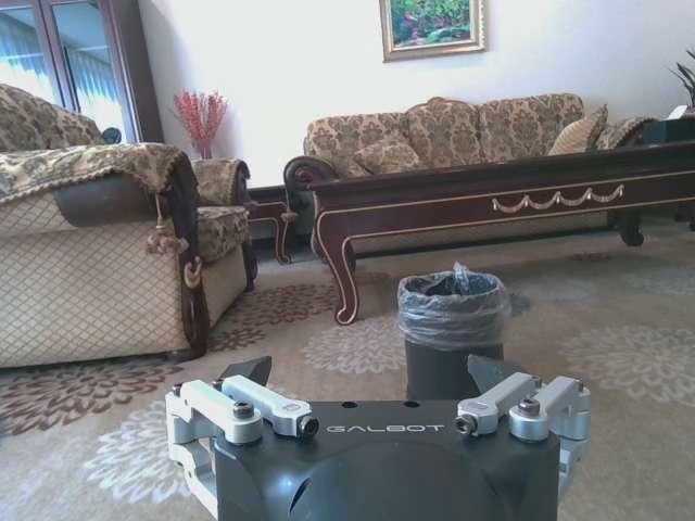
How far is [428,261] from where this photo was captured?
7.998 feet

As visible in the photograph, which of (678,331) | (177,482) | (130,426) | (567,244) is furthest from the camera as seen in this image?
(567,244)

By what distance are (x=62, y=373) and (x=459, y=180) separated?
1436 millimetres

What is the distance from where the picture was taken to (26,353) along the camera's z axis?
130.0 cm

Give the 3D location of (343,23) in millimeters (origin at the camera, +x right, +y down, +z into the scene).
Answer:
(-43, -1856, 3239)

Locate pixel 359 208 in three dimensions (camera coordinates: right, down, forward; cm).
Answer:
(3.6, -19.6, 145.6)

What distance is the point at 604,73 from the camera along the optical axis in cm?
333.2

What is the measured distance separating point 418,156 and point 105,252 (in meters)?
2.362

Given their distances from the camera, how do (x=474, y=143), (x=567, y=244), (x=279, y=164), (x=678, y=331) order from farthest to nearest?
(x=279, y=164), (x=474, y=143), (x=567, y=244), (x=678, y=331)

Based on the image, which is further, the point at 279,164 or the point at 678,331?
the point at 279,164

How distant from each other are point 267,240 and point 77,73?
5.721ft

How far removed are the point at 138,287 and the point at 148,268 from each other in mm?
64

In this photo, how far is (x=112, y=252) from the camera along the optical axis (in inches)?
50.27

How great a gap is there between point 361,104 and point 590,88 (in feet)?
5.956

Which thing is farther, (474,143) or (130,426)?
(474,143)

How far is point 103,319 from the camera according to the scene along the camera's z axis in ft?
4.222

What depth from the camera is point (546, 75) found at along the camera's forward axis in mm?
3340

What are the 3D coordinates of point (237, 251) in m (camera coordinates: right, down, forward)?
(-0.510, -0.071, 1.948)

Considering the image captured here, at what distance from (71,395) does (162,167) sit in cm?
69.1

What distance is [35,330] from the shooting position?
1.288 m

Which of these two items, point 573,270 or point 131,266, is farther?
point 573,270

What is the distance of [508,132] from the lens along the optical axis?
3.088 metres

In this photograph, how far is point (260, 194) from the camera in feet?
8.677
